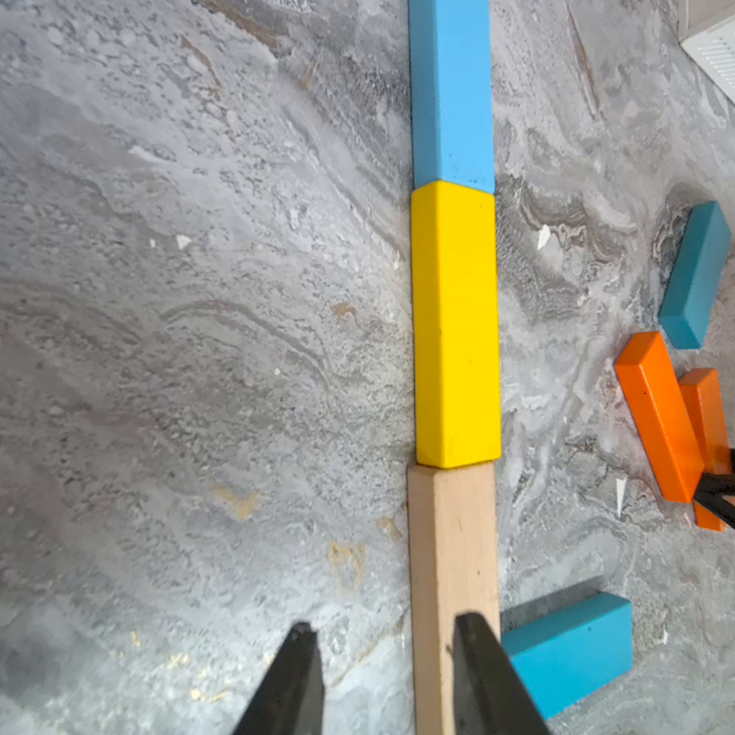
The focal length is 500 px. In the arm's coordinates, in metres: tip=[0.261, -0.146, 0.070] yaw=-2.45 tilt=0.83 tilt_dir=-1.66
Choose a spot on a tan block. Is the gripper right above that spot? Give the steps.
Tan block: pixel (451, 553)
Where the gripper would land: (264, 560)
Offset right in the image ≈ 0.059 m
Offset up in the image ≈ -0.004 m
Image right, in the arm's axes = (cos(yaw), sin(yaw)) = (cos(-2.45), sin(-2.45)) = (-0.770, -0.638)
Image up, in the arm's axes = (-sin(yaw), cos(yaw)) = (0.638, -0.770)
Move = offset right * image right + offset up * image up = 0.059 * (-0.770, -0.638) + (-0.004) * (0.638, -0.770) = (-0.048, -0.035) m
Target = tip + move = (0.261, -0.146) + (-0.048, -0.035) = (0.213, -0.181) m
Length of the move = sqrt((-0.048)^2 + (-0.035)^2) = 0.059 m
Lined up (within 0.02 m)? 0.059 >= 0.02, so no
